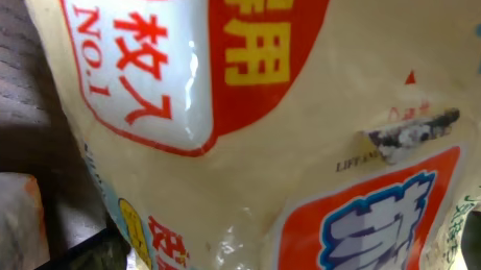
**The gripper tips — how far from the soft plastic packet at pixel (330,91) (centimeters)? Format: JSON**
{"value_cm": 5.9}

